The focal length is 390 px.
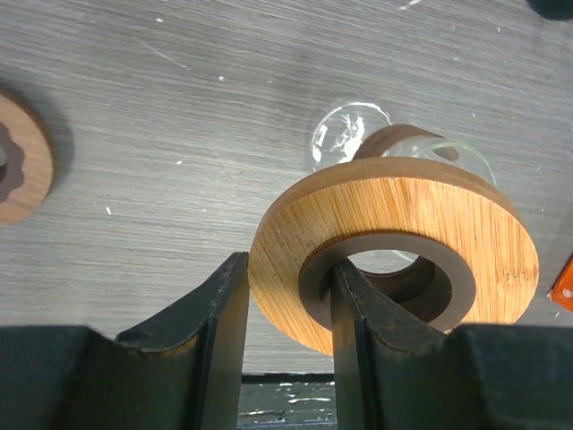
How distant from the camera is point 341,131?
12.87 inches

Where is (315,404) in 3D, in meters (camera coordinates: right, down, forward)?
(0.034, 0.222, 0.450)

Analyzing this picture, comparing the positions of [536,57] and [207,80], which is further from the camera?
[536,57]

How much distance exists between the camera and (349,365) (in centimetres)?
8.8

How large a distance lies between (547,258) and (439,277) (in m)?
0.386

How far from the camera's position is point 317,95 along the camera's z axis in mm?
311

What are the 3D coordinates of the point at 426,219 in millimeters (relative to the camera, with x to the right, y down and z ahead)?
(42, 1, 115)

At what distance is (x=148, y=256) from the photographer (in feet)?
1.101

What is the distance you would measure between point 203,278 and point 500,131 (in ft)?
1.012

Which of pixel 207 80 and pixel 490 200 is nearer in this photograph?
pixel 490 200

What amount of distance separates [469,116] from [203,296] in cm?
32.9

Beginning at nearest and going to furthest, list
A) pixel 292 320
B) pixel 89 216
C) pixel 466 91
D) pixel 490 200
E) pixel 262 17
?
pixel 490 200 < pixel 292 320 < pixel 262 17 < pixel 89 216 < pixel 466 91

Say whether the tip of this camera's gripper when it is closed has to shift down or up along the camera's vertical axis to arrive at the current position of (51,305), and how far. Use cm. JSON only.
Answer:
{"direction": "down", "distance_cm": 6.0}

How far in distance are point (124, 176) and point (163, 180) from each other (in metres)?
0.029

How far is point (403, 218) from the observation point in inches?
4.56

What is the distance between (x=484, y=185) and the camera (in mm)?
115

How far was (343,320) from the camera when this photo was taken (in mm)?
99

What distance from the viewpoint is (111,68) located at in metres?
0.274

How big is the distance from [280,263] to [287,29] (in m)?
0.217

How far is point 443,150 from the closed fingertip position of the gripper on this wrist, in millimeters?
141

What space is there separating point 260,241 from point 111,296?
0.869 feet

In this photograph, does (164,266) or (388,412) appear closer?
(388,412)

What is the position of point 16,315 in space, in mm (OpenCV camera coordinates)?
(-232, 87, 332)

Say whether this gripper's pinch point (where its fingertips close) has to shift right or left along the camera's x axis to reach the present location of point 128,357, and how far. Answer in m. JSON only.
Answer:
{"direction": "left", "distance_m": 0.017}

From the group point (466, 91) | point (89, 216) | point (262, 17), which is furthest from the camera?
point (466, 91)

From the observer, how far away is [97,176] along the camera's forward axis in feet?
0.985

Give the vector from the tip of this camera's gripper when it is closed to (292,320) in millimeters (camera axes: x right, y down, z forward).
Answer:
(3, 23, 4)
